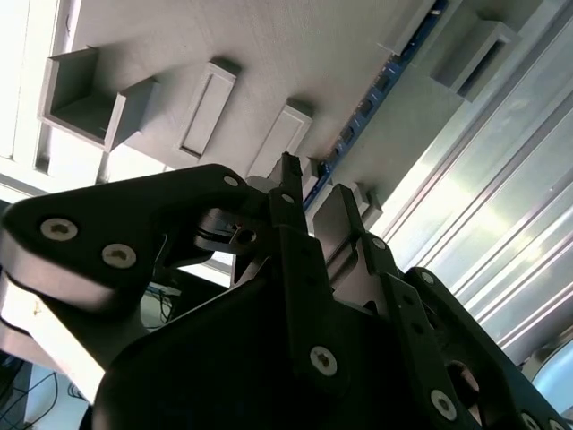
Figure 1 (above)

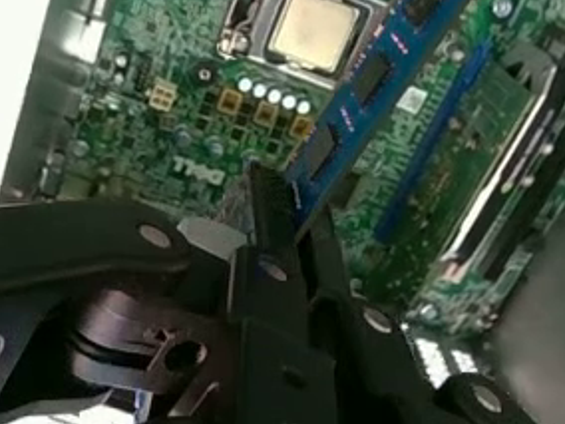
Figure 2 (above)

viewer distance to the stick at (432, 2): 15.2 cm
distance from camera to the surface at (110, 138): 37.8 cm
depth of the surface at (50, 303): 9.8 cm
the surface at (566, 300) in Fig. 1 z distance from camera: 28.6 cm
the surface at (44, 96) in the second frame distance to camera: 28.5 cm
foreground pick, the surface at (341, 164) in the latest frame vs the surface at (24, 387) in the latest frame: the surface at (24, 387) in the latest frame
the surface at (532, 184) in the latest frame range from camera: 39.9 cm
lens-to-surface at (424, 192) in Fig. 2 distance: 37.0 cm
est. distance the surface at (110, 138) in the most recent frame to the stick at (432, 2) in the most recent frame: 25.1 cm
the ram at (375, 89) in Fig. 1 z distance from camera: 19.2 cm
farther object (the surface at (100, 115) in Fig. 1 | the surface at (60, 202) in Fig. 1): the surface at (100, 115) in Fig. 1
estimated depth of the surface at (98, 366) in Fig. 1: 6.1 cm
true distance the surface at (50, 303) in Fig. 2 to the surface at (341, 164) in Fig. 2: 7.1 cm
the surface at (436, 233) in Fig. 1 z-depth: 25.8 cm
